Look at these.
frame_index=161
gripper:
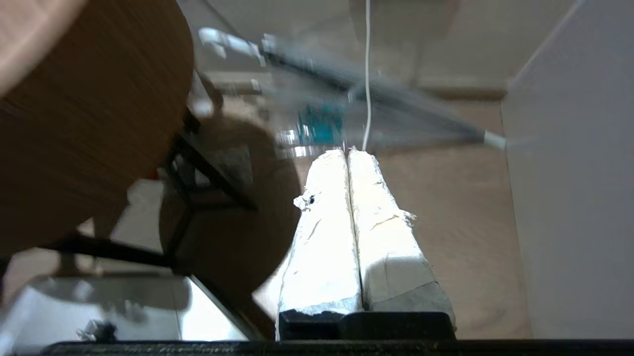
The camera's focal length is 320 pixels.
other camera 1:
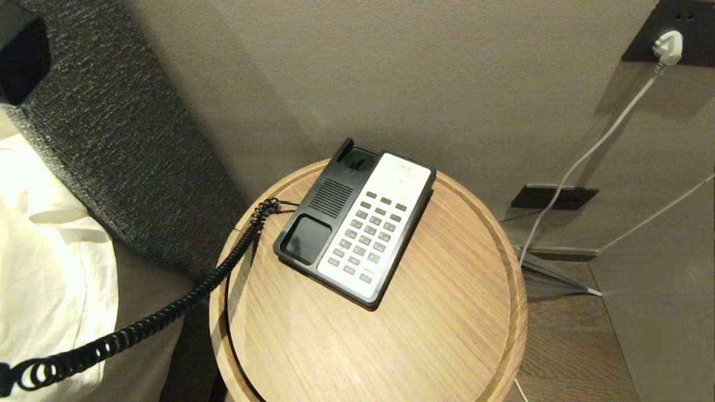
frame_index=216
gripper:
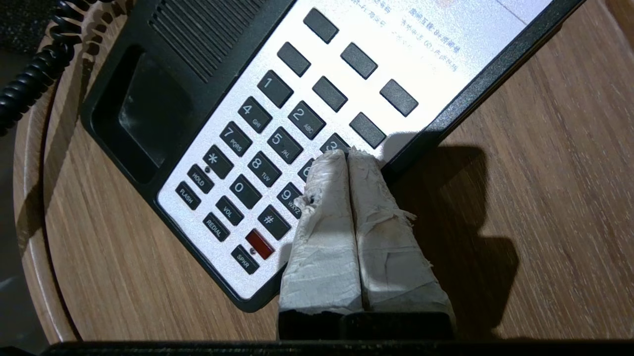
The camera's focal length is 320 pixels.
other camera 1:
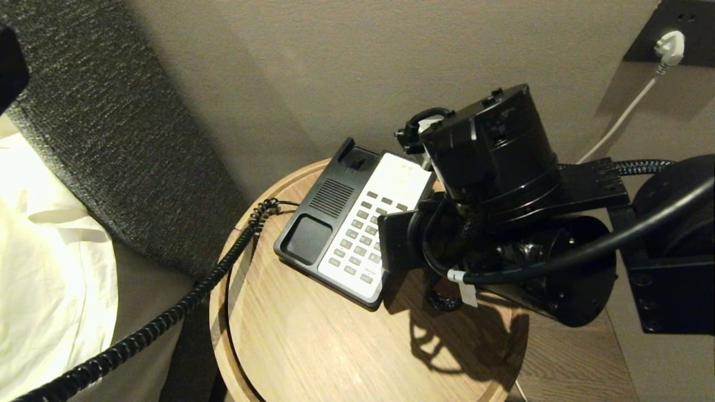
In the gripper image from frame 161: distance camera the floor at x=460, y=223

760 mm

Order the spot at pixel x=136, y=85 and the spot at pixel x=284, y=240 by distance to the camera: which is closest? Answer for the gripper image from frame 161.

the spot at pixel x=136, y=85

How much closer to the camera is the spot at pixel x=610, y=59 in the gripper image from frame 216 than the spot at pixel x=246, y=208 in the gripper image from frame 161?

628 mm

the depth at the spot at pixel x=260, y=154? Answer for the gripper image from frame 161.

832 mm

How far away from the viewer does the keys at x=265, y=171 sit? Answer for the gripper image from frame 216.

152 mm

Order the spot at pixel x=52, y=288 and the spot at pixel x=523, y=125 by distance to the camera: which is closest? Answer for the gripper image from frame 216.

the spot at pixel x=523, y=125

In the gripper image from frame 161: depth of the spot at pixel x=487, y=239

747 mm

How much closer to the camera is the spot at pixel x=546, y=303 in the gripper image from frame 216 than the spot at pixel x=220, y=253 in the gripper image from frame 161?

604 mm

